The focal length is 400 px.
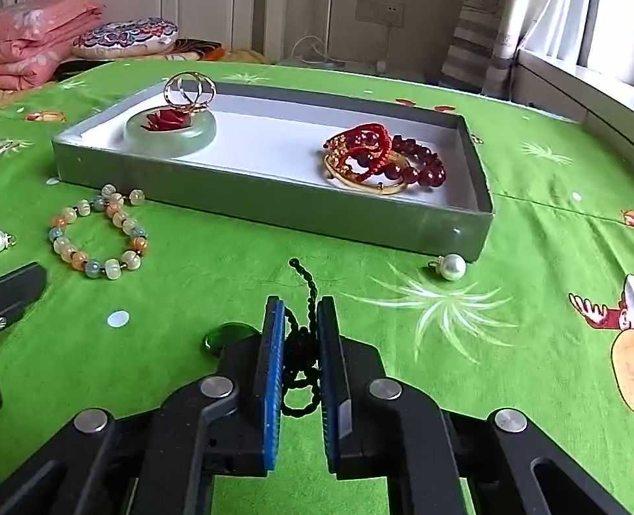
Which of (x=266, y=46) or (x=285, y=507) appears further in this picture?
(x=266, y=46)

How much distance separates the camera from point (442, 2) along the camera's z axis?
3.847 feet

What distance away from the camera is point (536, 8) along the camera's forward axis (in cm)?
72.3

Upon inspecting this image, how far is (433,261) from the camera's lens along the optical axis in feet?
0.72

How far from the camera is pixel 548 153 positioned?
37.3 centimetres

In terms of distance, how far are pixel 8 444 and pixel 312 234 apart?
0.19 m

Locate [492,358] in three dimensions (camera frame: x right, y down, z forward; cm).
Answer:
(7.9, 4.7, 16.7)

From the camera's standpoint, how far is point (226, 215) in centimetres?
23.6

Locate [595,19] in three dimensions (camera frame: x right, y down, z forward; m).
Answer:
(0.733, -0.581, 0.716)

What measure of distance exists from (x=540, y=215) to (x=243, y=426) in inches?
10.72

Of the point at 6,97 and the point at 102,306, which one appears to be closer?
the point at 102,306

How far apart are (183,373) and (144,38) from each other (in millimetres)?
1232

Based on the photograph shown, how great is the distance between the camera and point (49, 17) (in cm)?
104.2

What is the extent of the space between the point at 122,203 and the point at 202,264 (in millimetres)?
80

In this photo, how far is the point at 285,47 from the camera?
1.36m

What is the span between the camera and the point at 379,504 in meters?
0.12

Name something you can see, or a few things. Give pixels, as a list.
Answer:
- translucent jade bangle (170,134)

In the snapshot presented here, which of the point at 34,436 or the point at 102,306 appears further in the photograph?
the point at 102,306
